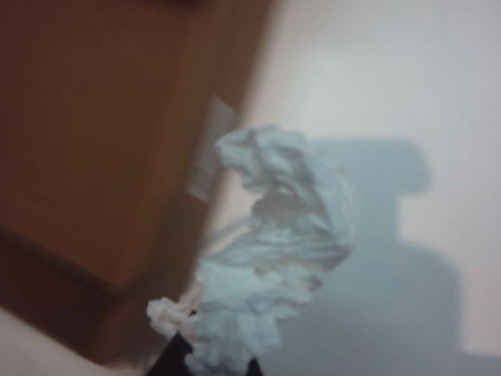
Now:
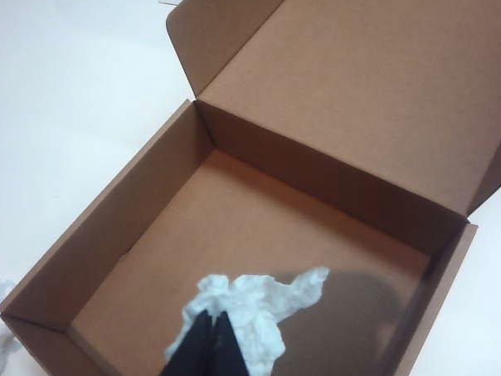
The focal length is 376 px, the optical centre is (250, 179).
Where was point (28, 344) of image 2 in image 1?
out of view
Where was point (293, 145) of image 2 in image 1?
out of view
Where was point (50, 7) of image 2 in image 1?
out of view
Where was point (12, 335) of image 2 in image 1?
out of view
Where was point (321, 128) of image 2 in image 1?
out of view
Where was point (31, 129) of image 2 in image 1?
out of view
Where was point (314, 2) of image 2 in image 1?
out of view
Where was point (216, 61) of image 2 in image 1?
out of view
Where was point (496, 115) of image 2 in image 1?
out of view
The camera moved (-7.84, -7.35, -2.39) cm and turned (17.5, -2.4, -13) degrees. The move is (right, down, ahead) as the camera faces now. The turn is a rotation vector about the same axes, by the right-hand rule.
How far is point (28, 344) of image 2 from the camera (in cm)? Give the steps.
Same point in image 1: out of view, so can't triangulate
Estimated depth ≈ 21.5 cm
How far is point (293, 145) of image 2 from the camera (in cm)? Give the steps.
Same point in image 1: out of view, so can't triangulate
Estimated depth ≈ 24.6 cm
